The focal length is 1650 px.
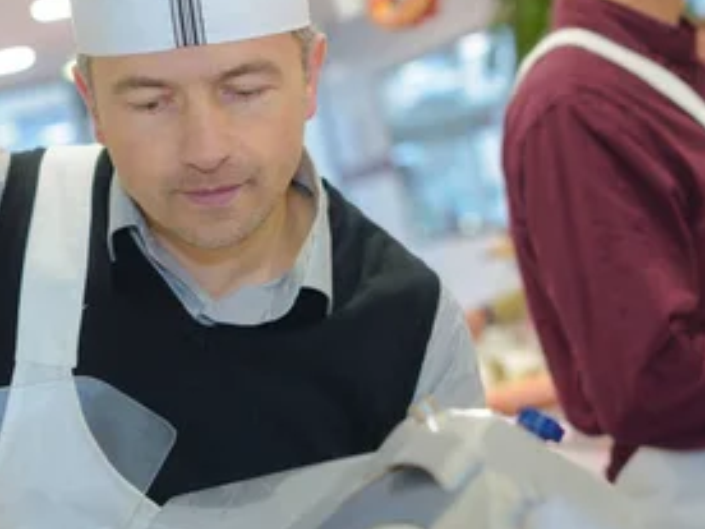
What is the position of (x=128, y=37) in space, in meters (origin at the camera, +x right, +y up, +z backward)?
(-0.17, 0.17, -1.24)

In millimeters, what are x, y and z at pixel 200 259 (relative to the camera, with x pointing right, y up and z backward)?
(-126, 4, -1376)

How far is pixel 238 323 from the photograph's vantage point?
1381 millimetres

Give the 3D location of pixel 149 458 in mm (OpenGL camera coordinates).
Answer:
(-121, -116, -991)

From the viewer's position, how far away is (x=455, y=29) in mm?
9007

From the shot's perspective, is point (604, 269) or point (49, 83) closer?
point (604, 269)

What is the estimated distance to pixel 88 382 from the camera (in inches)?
38.8

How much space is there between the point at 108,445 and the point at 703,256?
1.07 meters

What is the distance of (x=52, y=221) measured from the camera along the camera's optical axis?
1389 mm

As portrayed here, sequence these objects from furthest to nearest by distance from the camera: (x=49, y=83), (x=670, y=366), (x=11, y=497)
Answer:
(x=49, y=83) → (x=670, y=366) → (x=11, y=497)

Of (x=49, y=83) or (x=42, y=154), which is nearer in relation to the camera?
(x=42, y=154)

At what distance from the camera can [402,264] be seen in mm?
1440

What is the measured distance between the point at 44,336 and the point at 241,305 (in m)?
0.17

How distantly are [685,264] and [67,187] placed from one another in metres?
0.76

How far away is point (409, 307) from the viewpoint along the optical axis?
1.42 m

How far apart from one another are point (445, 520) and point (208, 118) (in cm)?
48

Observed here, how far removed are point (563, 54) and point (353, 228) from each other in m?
0.62

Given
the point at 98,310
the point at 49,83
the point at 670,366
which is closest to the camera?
the point at 98,310

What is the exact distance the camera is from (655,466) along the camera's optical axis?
192cm

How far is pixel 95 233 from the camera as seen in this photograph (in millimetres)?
1365

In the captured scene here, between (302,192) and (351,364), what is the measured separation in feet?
0.57

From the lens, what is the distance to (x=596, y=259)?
71.7 inches
